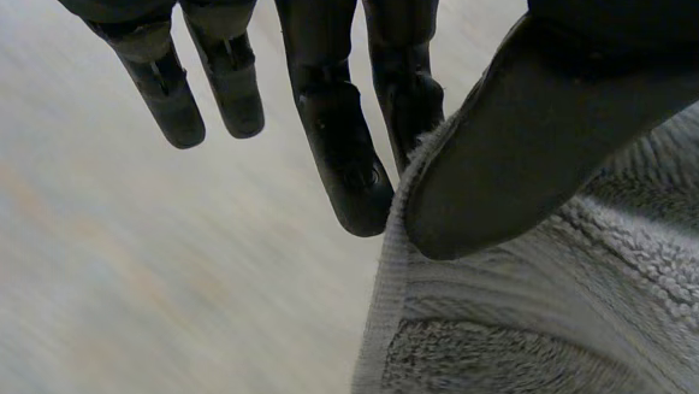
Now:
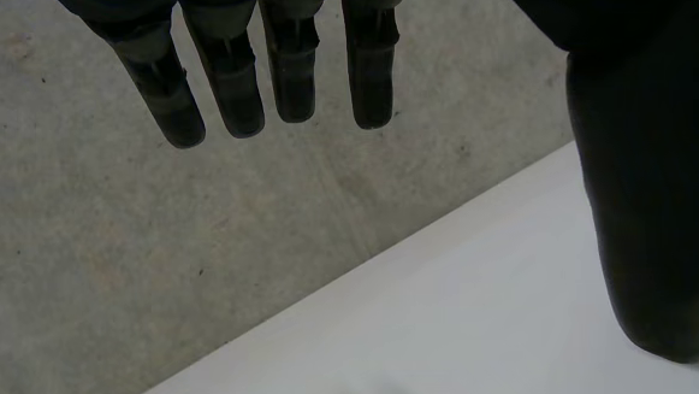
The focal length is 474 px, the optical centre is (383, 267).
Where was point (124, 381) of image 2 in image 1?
out of view
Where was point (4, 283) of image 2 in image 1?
out of view
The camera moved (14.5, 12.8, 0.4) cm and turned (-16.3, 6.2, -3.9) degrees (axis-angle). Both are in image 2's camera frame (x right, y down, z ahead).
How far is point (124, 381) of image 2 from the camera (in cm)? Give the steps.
In image 1: out of view, so can't triangulate
Estimated depth ≈ 58.8 cm
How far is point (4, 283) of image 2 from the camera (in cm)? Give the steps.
In image 1: out of view, so can't triangulate
Estimated depth ≈ 53.0 cm
